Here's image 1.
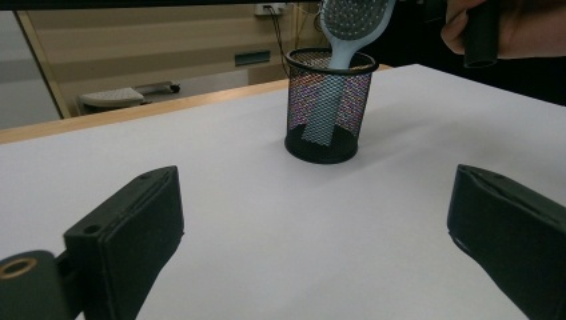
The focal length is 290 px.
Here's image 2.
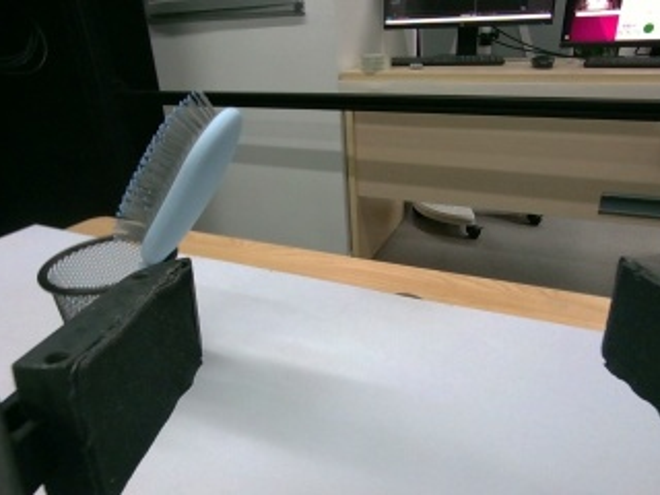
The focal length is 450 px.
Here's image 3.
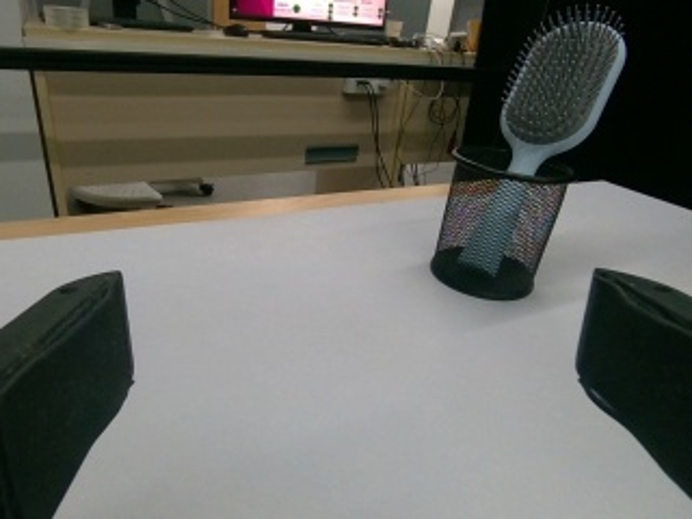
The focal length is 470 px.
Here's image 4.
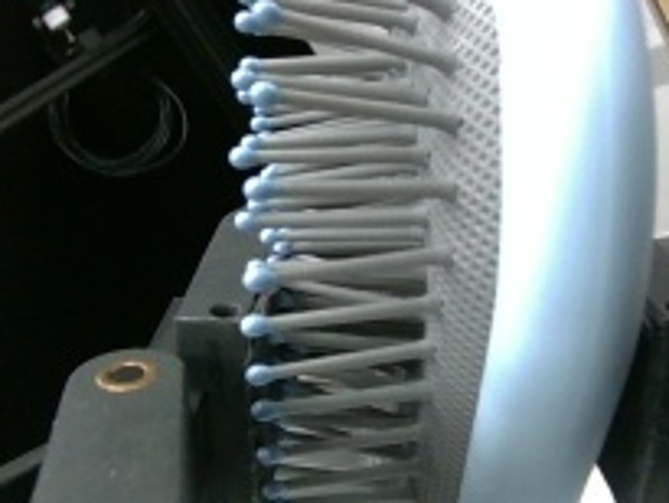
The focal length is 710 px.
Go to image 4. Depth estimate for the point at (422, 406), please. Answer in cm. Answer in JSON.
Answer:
{"result_cm": 8.1}
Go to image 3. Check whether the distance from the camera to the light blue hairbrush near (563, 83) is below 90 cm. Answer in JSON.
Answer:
{"result": true}
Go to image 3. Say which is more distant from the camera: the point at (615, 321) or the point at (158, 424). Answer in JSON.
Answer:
{"result": "point at (158, 424)"}
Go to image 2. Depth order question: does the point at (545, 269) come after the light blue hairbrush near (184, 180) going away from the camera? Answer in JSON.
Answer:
{"result": true}
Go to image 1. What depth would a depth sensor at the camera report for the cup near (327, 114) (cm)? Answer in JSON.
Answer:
{"result_cm": 27.6}
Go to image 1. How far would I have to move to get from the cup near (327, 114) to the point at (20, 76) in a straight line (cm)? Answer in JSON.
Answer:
{"result_cm": 127.9}
